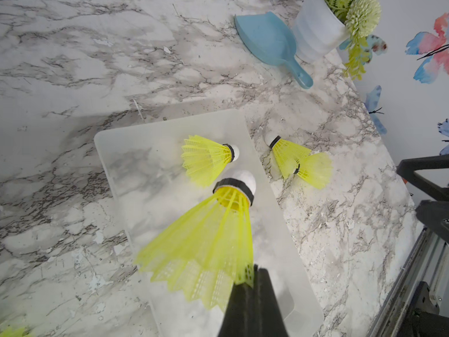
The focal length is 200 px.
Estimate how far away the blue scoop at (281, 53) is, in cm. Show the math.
Physical size ≈ 19.9 cm
Opposite edges: (248, 15), (310, 86)
Size in pixels = √((310 - 248)² + (86 - 15)²) = 94 px
Distance from the camera = focal length · physical size / size in pixels = 200 · 19.9 / 94 = 42.3 cm
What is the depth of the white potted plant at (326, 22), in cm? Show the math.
Physical size ≈ 15.2 cm
Opposite edges: (297, 15), (369, 34)
Size in pixels = √((369 - 297)² + (34 - 15)²) = 74 px
Distance from the camera = focal length · physical size / size in pixels = 200 · 15.2 / 74 = 41.1 cm
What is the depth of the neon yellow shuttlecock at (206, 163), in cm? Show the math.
Physical size ≈ 5.7 cm
Opposite edges: (200, 186), (213, 141)
Size in pixels = √((213 - 200)² + (186 - 141)²) = 47 px
Distance from the camera = focal length · physical size / size in pixels = 200 · 5.7 / 47 = 24.3 cm
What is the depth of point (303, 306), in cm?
27.5
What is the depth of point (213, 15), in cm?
38.3
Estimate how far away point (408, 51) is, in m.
0.519
